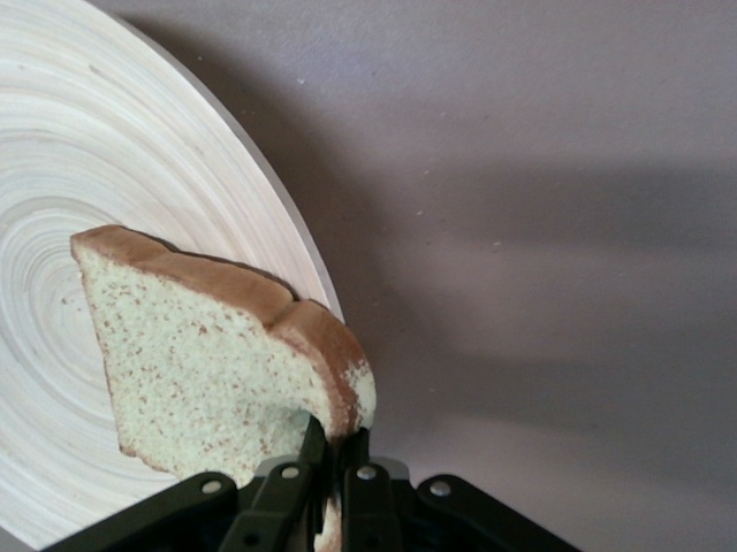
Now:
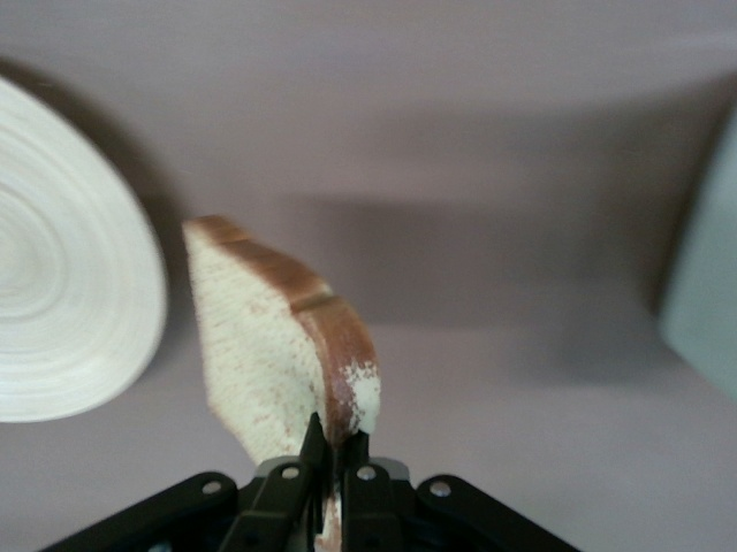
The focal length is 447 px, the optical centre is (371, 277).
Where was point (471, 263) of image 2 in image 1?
out of view
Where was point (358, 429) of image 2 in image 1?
on the gripper
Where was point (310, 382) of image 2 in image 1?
moved
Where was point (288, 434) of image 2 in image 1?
moved
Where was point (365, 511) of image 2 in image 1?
on the gripper
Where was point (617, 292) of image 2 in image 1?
out of view
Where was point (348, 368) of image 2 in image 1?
moved
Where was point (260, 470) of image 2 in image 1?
on the gripper
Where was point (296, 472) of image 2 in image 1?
on the gripper
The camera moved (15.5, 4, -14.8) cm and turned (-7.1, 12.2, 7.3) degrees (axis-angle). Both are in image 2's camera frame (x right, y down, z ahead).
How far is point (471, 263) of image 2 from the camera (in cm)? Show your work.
Match in image 1: out of view, so can't triangulate
Depth ≈ 38.3 cm
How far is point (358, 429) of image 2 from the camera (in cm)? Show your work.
Match in image 1: it moves with the camera, so can't triangulate
Depth ≈ 14.2 cm
